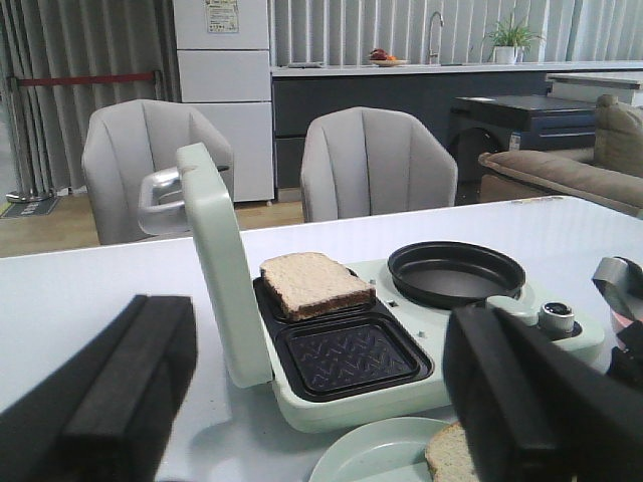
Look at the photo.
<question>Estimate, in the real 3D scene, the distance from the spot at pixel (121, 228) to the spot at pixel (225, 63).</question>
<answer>Approx. 183cm.</answer>
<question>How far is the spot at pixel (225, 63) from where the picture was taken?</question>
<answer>Approx. 313cm.</answer>
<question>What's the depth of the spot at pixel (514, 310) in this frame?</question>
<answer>Approx. 47cm.</answer>
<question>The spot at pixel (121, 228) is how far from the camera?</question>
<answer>Approx. 161cm.</answer>
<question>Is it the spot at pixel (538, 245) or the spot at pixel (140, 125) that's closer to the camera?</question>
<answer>The spot at pixel (538, 245).</answer>
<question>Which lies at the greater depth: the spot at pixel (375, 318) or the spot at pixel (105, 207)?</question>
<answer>The spot at pixel (105, 207).</answer>
